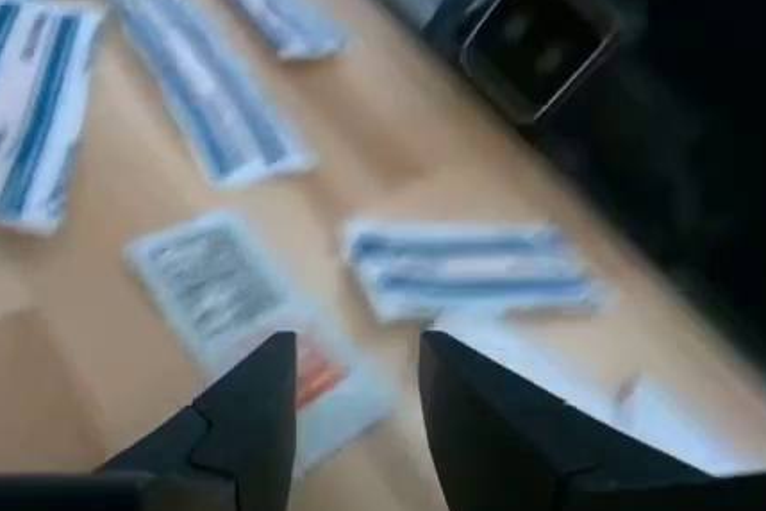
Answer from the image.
Projected onto the approach axis, the distance from the fingertips to the bandage strip at (466, 268) comes to 2.4 inches.
With the gripper as reference, the bandage strip at (466, 268) sits to the right.
